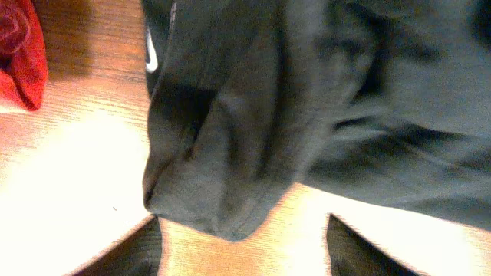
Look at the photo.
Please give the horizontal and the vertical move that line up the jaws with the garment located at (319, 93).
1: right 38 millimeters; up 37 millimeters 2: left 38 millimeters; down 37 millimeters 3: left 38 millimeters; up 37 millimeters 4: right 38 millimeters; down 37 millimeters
1
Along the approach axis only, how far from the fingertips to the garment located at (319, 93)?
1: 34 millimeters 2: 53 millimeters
2
